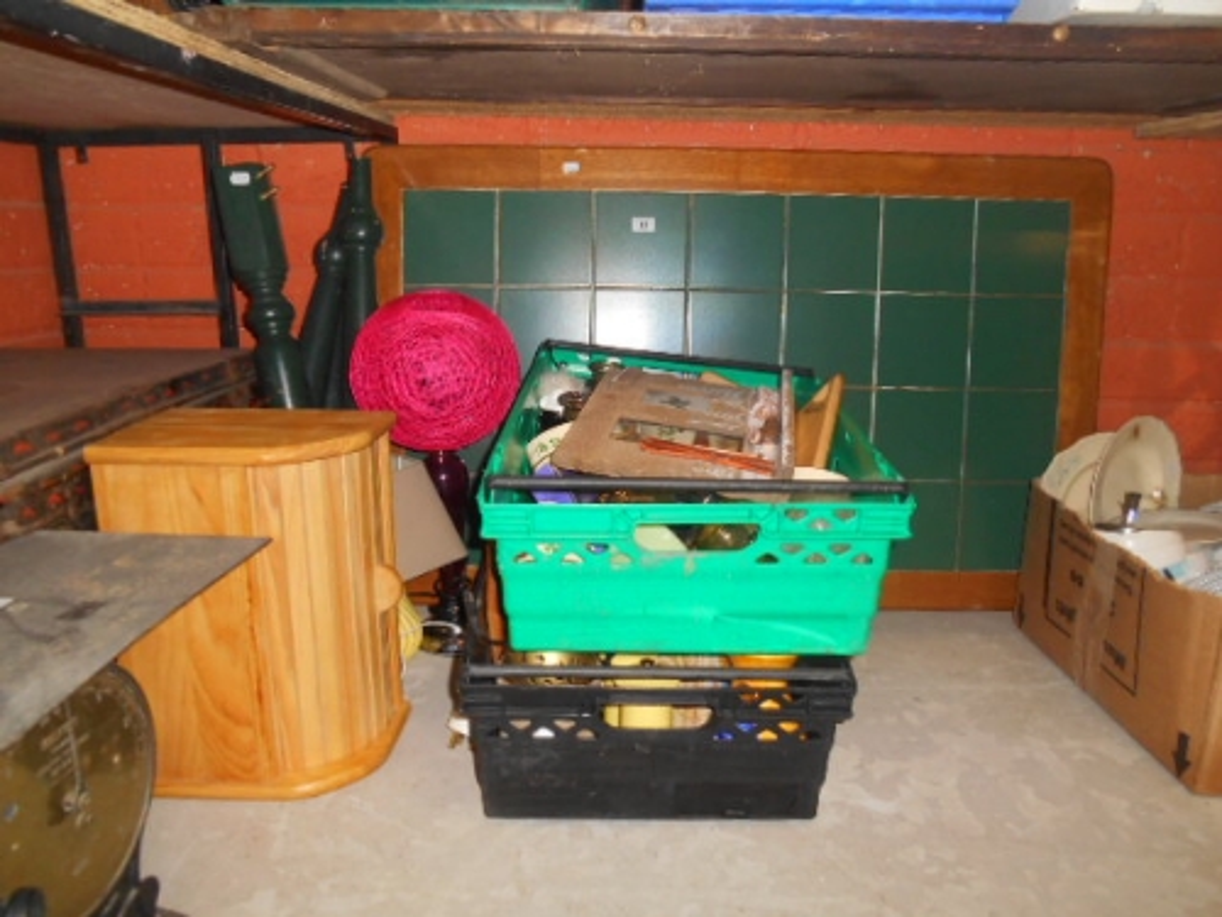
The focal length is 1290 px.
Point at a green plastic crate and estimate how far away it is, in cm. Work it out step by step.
Pixel: (687, 588)
Edge pixels: (482, 529), (888, 558)
Size in pixels = √((888 − 482)² + (558 − 529)²) = 407 px
True size ≈ 39.1 cm
Distance from the camera = focal length × true size / size in pixels = 1290 × 39.1 / 407 = 123.9 cm
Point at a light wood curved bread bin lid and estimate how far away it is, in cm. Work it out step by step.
Pixel: (243, 436)
Edge pixels: (86, 451), (389, 429)
Size in pixels = √((389 − 86)² + (451 − 429)²) = 304 px
True size ≈ 30.8 cm
Distance from the camera = focal length × true size / size in pixels = 1290 × 30.8 / 304 = 130.7 cm
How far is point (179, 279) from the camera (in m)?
1.79
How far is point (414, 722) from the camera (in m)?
1.51
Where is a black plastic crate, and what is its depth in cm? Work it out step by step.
Pixel: (653, 764)
Edge pixels: (472, 739), (834, 739)
Size in pixels = 834 − 472 = 362 px
True size ≈ 36.4 cm
Distance from the camera = focal length × true size / size in pixels = 1290 × 36.4 / 362 = 129.7 cm
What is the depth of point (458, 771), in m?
1.41
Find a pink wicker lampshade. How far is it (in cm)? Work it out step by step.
Pixel: (436, 368)
Edge pixels: (358, 338), (512, 397)
Size in pixels = √((512 − 358)² + (397 − 338)²) = 165 px
True size ≈ 19.6 cm
Distance from the camera = focal length × true size / size in pixels = 1290 × 19.6 / 165 = 153.2 cm
